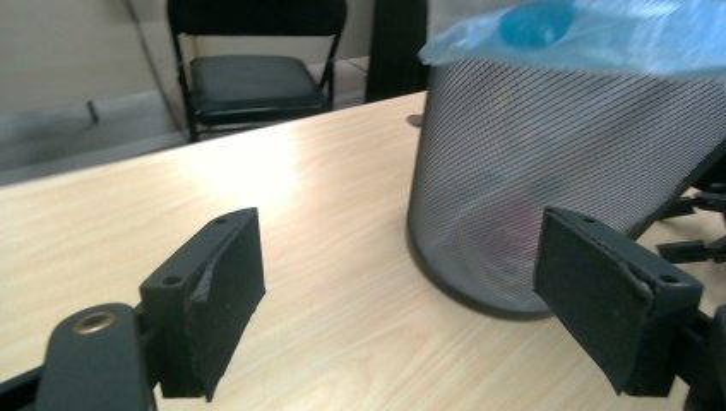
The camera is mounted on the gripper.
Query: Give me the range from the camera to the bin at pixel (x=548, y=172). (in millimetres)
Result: 231
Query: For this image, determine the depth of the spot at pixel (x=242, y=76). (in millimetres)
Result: 1176
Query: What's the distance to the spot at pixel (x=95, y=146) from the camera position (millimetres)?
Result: 1509
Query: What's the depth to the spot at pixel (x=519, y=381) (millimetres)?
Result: 287
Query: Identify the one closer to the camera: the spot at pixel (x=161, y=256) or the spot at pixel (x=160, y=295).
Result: spot at pixel (x=160, y=295)
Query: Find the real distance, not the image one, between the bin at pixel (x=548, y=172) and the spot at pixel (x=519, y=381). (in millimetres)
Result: 167
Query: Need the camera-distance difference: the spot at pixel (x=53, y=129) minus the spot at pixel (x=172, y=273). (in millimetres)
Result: 1487
